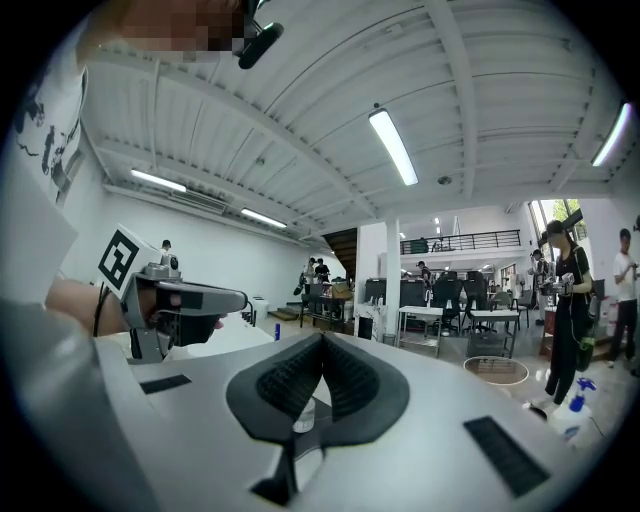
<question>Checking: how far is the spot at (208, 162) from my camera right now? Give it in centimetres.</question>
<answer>215.3</answer>
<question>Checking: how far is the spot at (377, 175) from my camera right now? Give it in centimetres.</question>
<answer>242.0</answer>
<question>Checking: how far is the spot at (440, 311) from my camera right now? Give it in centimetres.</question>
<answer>210.0</answer>
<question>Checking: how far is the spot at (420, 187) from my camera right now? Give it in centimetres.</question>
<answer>251.2</answer>
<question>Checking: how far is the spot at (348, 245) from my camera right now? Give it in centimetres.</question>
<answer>490.7</answer>
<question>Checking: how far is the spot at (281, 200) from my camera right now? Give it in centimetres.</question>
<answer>357.5</answer>
